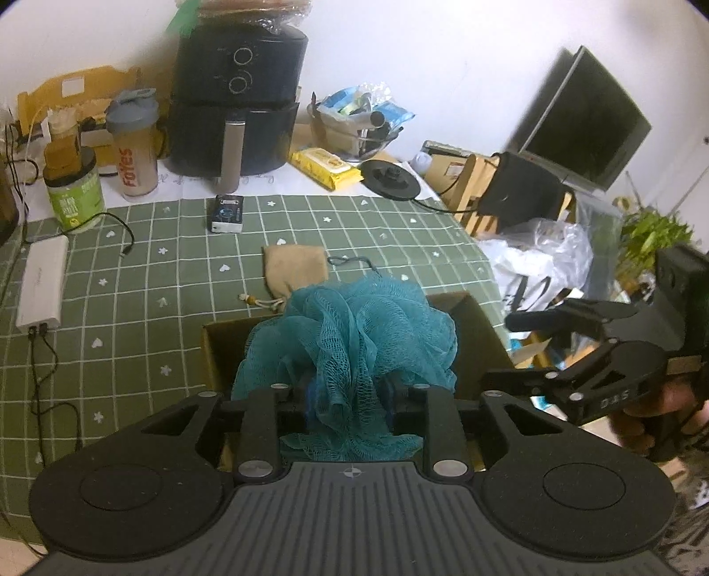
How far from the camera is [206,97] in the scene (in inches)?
17.91

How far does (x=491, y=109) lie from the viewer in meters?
1.023

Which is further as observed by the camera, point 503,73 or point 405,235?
point 503,73

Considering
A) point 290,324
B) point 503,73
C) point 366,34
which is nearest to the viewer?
point 290,324

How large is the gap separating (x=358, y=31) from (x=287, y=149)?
18.56 inches

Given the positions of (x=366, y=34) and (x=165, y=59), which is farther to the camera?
(x=366, y=34)

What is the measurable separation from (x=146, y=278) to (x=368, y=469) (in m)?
0.462

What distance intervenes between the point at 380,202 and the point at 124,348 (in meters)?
0.553

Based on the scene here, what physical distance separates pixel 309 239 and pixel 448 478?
0.517 metres

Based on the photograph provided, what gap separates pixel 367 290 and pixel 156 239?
0.441 metres

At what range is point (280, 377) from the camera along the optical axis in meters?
0.135

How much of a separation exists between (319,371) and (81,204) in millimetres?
513

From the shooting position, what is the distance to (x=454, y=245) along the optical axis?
0.666 meters

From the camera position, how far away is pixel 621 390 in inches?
5.07

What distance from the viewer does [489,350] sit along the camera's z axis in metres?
0.310

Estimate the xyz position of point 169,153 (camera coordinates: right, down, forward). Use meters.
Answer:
(-0.355, -0.276, 0.527)

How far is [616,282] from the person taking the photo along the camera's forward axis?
1.339 metres

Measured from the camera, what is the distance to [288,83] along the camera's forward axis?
51.0 centimetres

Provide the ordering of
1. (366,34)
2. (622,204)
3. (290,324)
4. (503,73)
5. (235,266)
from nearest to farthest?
(290,324)
(235,266)
(366,34)
(503,73)
(622,204)

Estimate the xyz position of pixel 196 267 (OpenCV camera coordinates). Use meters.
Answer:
(-0.229, -0.041, 0.445)

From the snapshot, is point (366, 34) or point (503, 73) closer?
point (366, 34)

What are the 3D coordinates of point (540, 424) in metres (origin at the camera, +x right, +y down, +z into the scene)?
(0.050, 0.034, 0.072)

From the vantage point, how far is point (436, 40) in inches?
29.95
